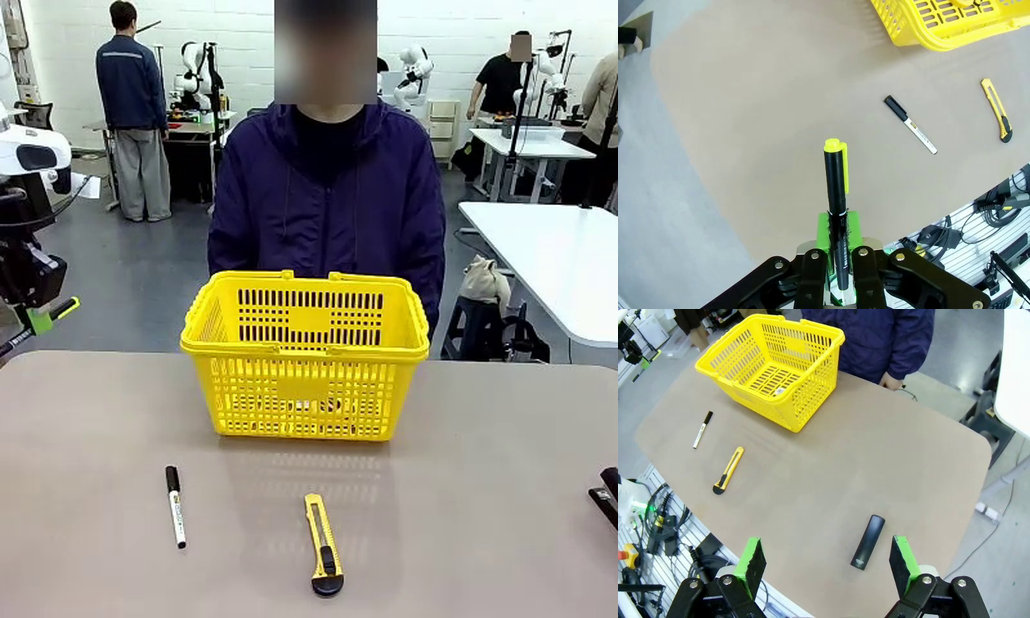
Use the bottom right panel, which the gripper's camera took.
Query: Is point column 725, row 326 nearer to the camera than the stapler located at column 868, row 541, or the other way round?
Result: stapler located at column 868, row 541
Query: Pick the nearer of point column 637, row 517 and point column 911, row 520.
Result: point column 911, row 520
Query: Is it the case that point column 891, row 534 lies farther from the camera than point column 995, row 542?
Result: No
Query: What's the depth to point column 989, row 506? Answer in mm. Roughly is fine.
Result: 1313
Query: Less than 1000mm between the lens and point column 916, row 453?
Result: Yes
